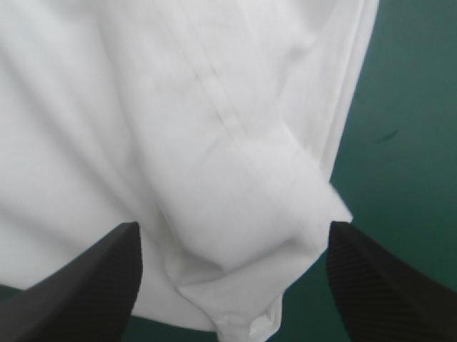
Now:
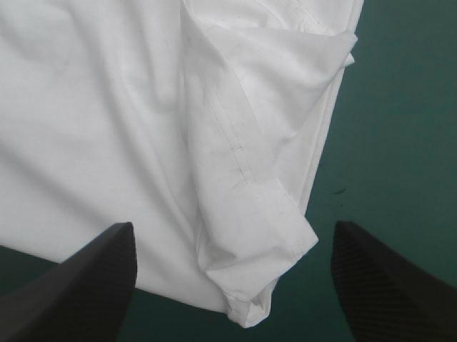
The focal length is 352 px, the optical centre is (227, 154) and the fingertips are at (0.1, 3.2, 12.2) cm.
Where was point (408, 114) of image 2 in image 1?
out of view
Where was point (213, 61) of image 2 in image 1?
out of view
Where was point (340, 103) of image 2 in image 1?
out of view
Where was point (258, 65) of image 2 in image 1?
out of view
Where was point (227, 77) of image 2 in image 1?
out of view
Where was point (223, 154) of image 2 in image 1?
[181, 90]
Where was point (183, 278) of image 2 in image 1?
[148, 291]
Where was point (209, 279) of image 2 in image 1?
[185, 298]
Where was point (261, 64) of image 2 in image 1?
out of view
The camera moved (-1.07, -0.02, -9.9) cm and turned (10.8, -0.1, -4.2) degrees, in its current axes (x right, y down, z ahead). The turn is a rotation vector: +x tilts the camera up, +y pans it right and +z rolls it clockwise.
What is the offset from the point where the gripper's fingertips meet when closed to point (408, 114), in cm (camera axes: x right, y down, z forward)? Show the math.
In image 1: out of view, so can't triangulate
Depth by eye ≈ 24.2 cm
Right of the camera ≈ 12.3 cm
Down from the camera ≈ -2.7 cm
Offset = (right, down, depth) − fingertips = (12.3, -2.7, 24.2) − (0.1, 3.2, 12.2) = (12.2, -5.9, 12.0) cm
Would the fingertips close on that exact spot? no
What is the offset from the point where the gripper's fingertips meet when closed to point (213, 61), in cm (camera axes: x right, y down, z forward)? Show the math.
In image 1: out of view, so can't triangulate
Depth by eye ≈ 22.8 cm
Right of the camera = (x − centre x) × depth ÷ focal length = (213 − 227) × 22.8 ÷ 352 = -0.9 cm
Down from the camera = (y − centre y) × depth ÷ focal length = (61 − 154) × 22.8 ÷ 352 = -6.0 cm
Offset = (right, down, depth) − fingertips = (-0.9, -6.0, 22.8) − (0.1, 3.2, 12.2) = (-1.0, -9.2, 10.6) cm
Would the fingertips close on that exact spot? no
